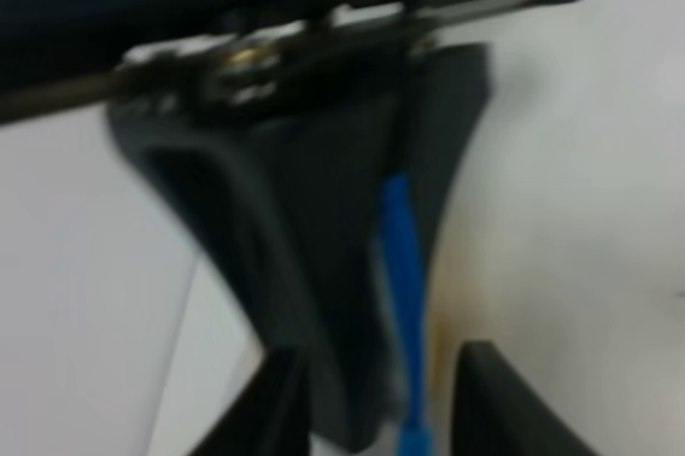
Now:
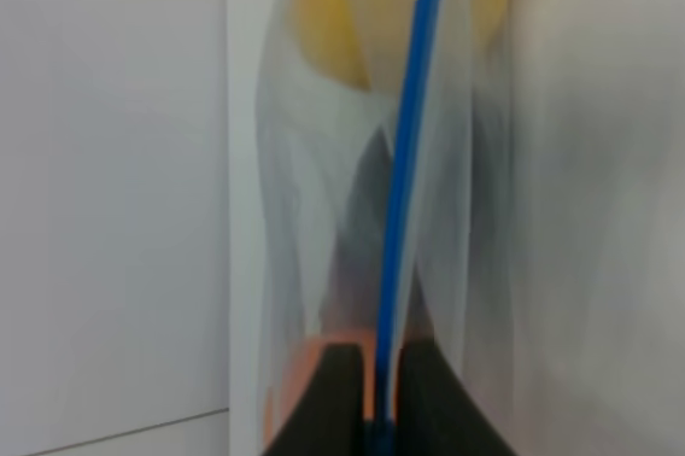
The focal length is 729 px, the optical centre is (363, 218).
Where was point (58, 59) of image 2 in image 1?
[38, 272]
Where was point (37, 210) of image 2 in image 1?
out of view
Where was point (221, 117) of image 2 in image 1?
[172, 340]
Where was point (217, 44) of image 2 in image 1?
[186, 276]
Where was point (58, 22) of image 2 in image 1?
[48, 240]
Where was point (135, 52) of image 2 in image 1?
[110, 274]
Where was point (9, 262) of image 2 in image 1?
out of view
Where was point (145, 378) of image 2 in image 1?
out of view
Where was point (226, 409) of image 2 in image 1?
out of view
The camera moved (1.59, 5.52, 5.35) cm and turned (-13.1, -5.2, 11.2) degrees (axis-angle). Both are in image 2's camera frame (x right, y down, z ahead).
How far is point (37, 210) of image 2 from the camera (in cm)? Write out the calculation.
In image 1: out of view, so can't triangulate
Estimated depth ~ 45.8 cm
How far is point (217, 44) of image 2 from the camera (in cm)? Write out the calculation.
In image 1: (186, 276)
Lens distortion: small
Corrected for the turn = (186, 276) rotated by (13.1, 5.2, -11.2) degrees = (252, 136)
Shift in y = 136 - 44 = 92 px
Pixels from centre = 136 - 218 = -82 px
Depth = (focal length * move down - pixels from centre * move ahead) / shift = (729 * 5.52 - (-82) * 5.35) / 92 = (4024.08 - (-438.7)) / 92 = 4462.78 / 92 = 48.5 cm
